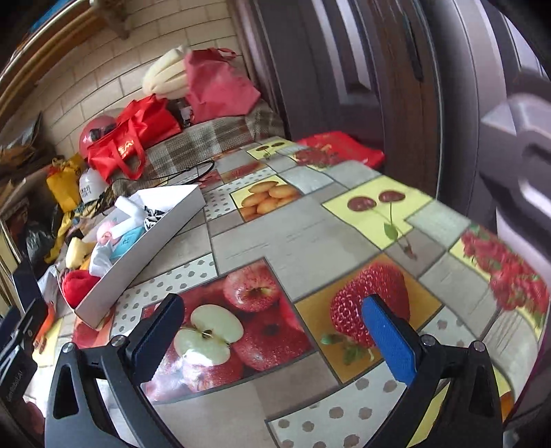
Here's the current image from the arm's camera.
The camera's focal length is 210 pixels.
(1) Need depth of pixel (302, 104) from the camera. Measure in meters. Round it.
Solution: ~0.72 m
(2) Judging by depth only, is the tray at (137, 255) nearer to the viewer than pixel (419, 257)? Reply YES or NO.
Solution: NO
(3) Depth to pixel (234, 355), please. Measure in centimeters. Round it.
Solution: ~14 cm
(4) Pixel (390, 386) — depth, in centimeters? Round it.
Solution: ~9 cm
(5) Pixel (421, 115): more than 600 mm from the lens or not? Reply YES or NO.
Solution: NO
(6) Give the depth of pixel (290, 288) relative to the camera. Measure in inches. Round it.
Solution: ~7 in
